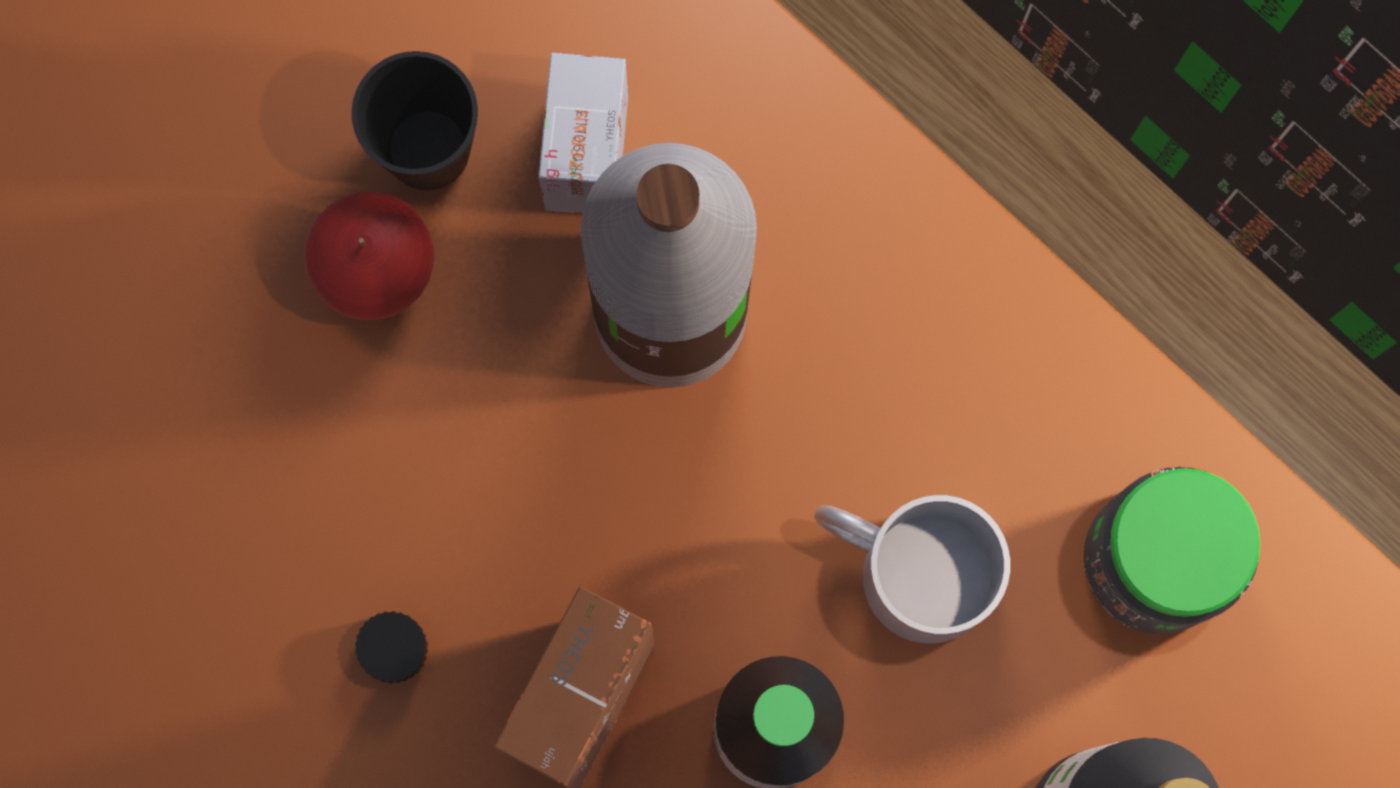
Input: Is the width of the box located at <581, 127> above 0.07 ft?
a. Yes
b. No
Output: a
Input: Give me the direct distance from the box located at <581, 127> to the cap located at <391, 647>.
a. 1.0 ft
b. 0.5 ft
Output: a
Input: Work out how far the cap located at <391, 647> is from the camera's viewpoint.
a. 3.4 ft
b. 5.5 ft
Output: b
